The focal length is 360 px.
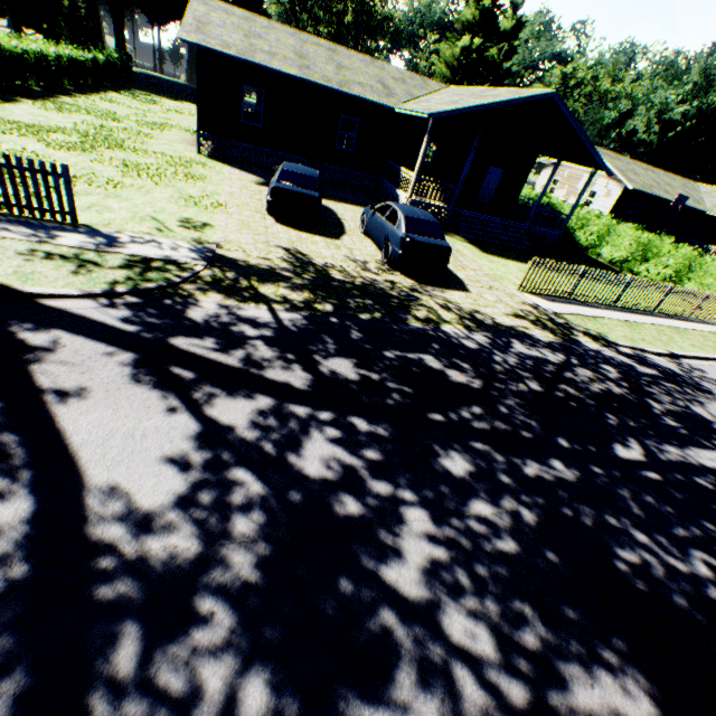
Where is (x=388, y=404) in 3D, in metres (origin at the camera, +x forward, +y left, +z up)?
(5.89, -0.51, -0.76)

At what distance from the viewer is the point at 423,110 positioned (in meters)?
16.2

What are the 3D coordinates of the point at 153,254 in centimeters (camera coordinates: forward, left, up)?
(798, 455, 231)

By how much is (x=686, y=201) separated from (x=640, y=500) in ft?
130

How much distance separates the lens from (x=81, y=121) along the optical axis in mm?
18172

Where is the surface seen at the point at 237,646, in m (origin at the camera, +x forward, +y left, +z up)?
(2.91, 0.98, -2.34)

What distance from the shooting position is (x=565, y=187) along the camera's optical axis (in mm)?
35375

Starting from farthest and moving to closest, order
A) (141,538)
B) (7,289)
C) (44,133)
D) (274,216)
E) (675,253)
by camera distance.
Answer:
(675,253) > (44,133) > (274,216) > (7,289) > (141,538)

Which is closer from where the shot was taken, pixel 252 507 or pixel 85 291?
pixel 252 507

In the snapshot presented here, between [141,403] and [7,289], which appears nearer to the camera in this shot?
[141,403]

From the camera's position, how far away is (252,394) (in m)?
5.29

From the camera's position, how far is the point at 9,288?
5758 mm

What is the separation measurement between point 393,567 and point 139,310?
577 cm

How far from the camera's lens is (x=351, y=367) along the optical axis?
648 centimetres

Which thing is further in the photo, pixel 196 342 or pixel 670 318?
pixel 670 318

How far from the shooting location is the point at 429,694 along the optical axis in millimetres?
2973

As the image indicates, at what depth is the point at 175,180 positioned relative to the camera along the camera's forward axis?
13.6 metres

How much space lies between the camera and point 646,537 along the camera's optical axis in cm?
496

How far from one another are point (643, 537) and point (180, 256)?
9905mm

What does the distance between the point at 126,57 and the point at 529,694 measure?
56459mm

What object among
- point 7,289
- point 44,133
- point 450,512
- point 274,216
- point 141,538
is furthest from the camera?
point 44,133

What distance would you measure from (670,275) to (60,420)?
2595 cm

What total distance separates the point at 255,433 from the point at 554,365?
7306 mm
